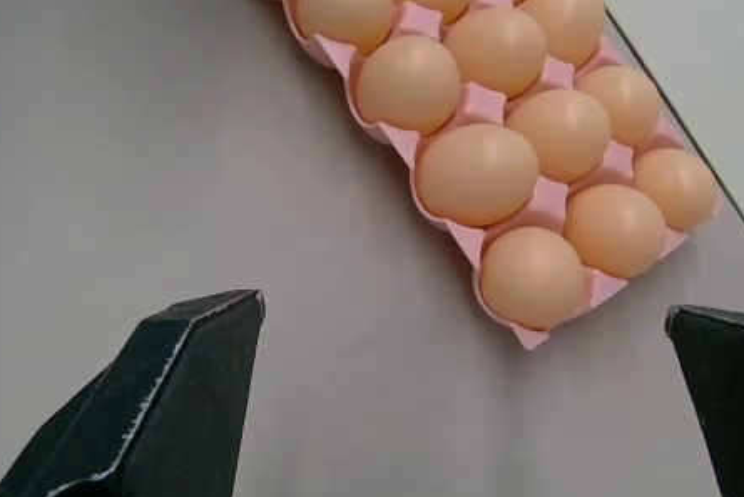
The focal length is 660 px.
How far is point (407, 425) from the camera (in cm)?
23.8
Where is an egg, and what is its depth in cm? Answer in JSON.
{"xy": [565, 126], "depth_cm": 26.6}
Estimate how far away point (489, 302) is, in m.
0.247
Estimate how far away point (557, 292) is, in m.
0.239
